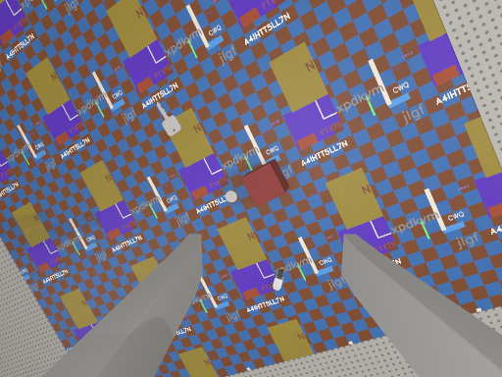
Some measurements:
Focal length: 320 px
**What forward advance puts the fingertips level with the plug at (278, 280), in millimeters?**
About 328 mm, forward only.

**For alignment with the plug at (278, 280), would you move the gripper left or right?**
Right, that's it.

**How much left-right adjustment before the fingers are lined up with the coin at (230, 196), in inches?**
1.5 in left or so.

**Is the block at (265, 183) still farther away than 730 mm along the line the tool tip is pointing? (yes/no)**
No.

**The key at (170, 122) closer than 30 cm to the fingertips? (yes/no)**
No.

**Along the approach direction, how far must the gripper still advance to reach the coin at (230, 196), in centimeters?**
Roughly 35.3 cm.

